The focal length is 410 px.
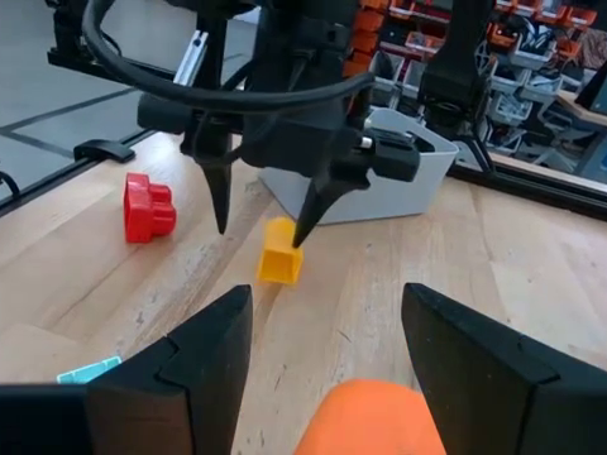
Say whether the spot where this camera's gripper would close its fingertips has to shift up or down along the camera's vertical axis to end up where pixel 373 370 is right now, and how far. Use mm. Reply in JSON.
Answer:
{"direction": "down", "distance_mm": 76}

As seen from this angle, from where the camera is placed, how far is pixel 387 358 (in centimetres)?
28.4

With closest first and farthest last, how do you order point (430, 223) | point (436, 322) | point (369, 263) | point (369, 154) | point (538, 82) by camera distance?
point (436, 322), point (369, 154), point (369, 263), point (430, 223), point (538, 82)

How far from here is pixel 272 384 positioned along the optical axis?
245 millimetres

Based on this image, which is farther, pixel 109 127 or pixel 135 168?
pixel 109 127

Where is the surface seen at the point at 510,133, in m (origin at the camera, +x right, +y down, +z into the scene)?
(1.008, -0.461, 2.038)

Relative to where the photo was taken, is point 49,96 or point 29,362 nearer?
point 29,362

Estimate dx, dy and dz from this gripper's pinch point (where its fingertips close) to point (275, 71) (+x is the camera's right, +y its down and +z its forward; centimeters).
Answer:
(-2.2, -10.5, 11.4)

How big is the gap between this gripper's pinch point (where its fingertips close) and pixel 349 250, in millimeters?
280

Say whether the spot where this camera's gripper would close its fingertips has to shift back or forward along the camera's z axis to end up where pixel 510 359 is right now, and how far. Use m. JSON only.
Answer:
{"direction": "back", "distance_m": 0.044}

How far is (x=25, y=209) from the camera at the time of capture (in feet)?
1.087

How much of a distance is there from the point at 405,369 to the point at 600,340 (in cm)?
19.8

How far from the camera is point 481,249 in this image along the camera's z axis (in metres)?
0.445

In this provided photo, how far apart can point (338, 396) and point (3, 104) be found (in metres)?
2.994

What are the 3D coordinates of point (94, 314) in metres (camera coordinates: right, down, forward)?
(-0.136, 0.056, 0.259)

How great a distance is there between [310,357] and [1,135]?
2.488 metres

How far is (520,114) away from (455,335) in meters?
2.199

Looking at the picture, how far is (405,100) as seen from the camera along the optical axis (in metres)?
2.227

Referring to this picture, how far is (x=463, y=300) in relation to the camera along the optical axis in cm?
36.1

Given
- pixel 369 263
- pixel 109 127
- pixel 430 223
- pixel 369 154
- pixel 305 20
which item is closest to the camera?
pixel 305 20

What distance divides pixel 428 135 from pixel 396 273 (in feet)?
0.630

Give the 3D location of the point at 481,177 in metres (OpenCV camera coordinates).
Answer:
(0.255, -0.072, 0.600)

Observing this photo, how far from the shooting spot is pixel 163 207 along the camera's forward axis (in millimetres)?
333

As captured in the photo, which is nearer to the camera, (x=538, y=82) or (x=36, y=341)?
(x=36, y=341)

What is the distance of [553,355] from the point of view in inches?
2.63

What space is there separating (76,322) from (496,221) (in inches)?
18.36

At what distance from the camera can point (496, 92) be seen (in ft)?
6.440
